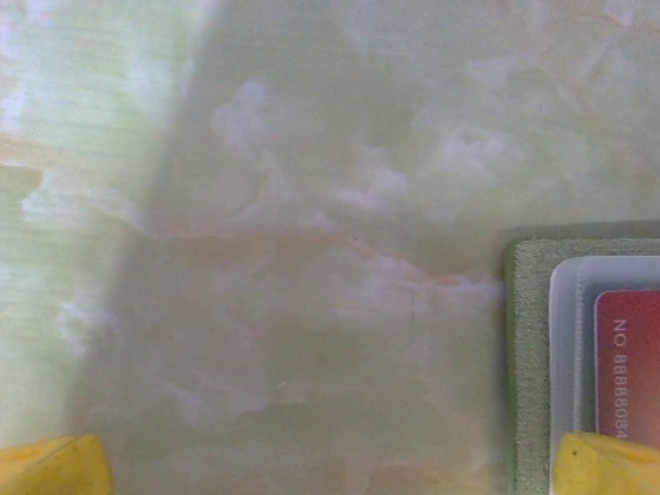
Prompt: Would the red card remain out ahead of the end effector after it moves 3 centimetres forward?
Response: no

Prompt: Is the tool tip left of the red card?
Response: yes

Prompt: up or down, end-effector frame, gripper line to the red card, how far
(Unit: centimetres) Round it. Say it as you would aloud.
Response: one centimetre up

